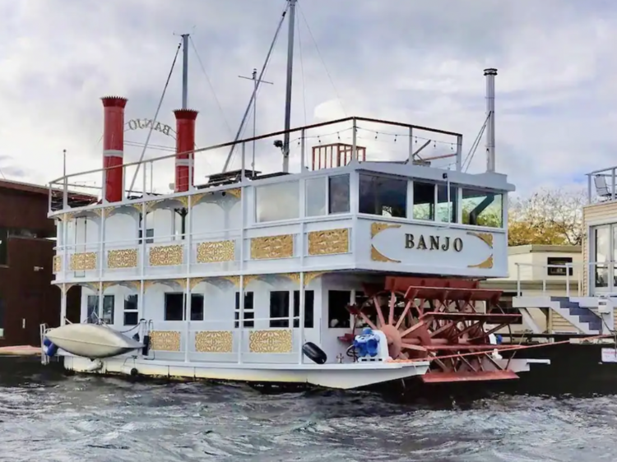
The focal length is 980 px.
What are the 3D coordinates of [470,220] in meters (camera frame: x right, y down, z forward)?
(3.01, -0.19, 18.16)

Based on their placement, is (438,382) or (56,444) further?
(438,382)

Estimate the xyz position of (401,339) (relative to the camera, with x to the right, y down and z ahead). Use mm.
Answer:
(1611, 1866, 16891)

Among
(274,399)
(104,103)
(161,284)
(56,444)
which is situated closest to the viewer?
(56,444)

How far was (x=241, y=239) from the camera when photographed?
17.7 metres

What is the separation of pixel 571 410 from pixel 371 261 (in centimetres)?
396

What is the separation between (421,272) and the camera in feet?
55.6

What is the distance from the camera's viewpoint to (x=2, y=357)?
2497 cm

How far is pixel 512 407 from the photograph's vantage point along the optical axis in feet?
51.8

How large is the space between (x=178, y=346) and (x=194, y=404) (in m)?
3.20

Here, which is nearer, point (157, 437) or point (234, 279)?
point (157, 437)

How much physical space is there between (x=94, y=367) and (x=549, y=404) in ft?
30.2

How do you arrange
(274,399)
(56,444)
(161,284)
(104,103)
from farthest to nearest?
(104,103), (161,284), (274,399), (56,444)

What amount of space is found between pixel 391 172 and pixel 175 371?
5.49m

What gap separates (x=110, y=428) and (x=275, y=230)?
16.6ft

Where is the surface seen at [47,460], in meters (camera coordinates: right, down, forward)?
(-3.03, 2.67, 11.36)

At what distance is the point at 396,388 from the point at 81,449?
639 centimetres

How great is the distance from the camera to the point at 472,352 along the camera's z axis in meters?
18.0

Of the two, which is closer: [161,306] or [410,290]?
[410,290]

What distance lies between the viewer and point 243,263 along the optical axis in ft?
57.7

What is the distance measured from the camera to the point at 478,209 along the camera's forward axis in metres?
18.3

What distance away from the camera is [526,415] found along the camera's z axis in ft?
48.7

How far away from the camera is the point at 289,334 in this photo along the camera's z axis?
16891 mm
